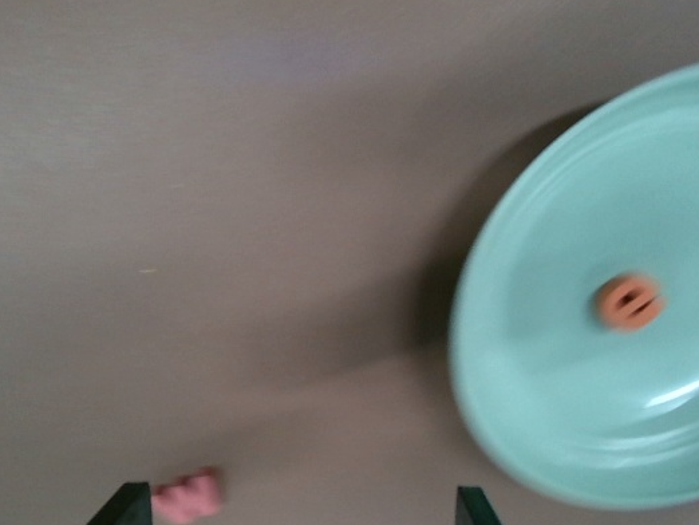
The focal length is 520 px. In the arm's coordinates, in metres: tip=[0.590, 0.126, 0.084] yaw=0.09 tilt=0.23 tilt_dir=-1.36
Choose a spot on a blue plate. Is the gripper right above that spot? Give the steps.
Blue plate: at (604, 417)
Where the gripper would land: (311, 372)
Gap right in the picture ~ 0.144 m
Gap up in the picture ~ -0.027 m
Picture right, in the arm's axes = (cos(yaw), sin(yaw)) = (cos(0.09), sin(0.09)) = (0.996, 0.090)
Picture up, in the arm's axes = (-sin(yaw), cos(yaw)) = (-0.090, 0.996)
Move = gap right * picture right + gap up * picture up = 0.144 * (0.996, 0.090) + (-0.027) * (-0.090, 0.996) = (0.146, -0.014) m
Target = tip + move = (0.590, 0.126) + (0.146, -0.014) = (0.736, 0.112) m
Distance to move = sqrt(0.146**2 + (-0.014)**2) = 0.147 m
Lined up (within 0.02 m)? 0.147 >= 0.02, so no
